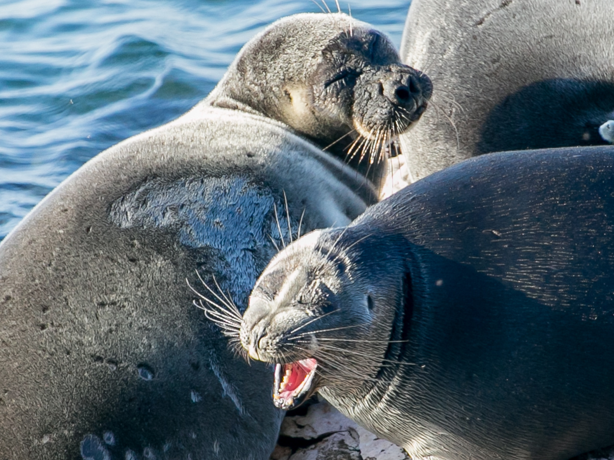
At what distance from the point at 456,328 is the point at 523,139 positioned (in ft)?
13.2

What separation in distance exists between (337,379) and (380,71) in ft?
13.4

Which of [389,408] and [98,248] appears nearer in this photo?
[389,408]

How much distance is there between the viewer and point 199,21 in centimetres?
2180

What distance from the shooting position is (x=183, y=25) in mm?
21600

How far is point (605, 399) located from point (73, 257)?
9.39 feet

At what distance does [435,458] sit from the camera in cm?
577

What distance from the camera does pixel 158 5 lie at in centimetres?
2295

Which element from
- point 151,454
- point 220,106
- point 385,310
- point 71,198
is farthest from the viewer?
point 220,106

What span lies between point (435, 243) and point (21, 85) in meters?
14.1

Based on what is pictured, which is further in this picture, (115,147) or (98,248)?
(115,147)

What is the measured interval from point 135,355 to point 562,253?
216cm

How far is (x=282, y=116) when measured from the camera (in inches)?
408

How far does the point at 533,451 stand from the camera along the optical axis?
18.3 ft

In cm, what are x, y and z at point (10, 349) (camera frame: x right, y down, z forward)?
(-115, 47, 715)

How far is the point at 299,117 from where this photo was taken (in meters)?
10.2

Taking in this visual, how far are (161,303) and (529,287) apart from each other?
7.28 feet

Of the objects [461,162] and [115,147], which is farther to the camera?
[115,147]

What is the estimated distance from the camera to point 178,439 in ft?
23.0

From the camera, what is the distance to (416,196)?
605 cm

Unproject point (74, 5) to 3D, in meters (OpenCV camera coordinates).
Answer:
(-3.01, -2.91, 23.84)

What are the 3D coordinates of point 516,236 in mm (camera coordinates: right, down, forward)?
(640, 20, 5639)

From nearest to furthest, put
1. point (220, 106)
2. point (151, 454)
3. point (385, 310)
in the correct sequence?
point (385, 310) < point (151, 454) < point (220, 106)
